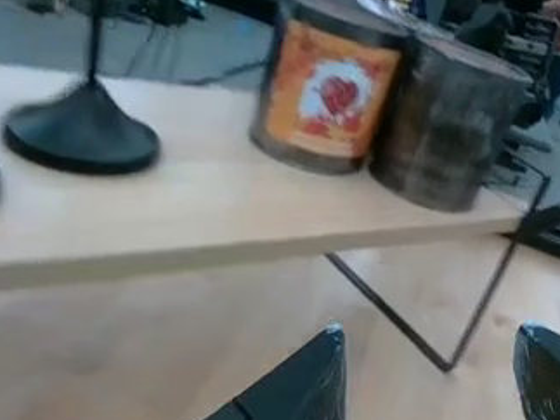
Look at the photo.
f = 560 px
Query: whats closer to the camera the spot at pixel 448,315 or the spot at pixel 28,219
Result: Between the spot at pixel 28,219 and the spot at pixel 448,315, the nearer to the camera turns out to be the spot at pixel 28,219.
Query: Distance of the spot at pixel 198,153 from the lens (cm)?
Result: In camera coordinates, the spot at pixel 198,153 has a depth of 31.8 cm.
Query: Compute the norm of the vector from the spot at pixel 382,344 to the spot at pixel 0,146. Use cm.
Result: The vector from the spot at pixel 382,344 to the spot at pixel 0,146 has a length of 29.9 cm.
